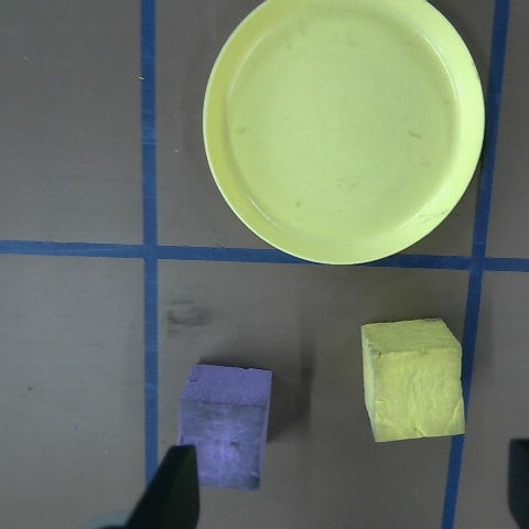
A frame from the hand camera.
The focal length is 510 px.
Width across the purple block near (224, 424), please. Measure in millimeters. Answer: 58 millimeters.
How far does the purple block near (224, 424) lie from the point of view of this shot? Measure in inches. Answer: 13.2 inches.
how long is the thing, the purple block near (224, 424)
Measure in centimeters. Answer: 8.3 centimeters.
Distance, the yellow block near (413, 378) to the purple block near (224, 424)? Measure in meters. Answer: 0.127 meters.
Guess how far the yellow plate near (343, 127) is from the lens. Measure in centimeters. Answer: 35.5 centimeters.
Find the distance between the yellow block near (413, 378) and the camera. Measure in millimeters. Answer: 329 millimeters.
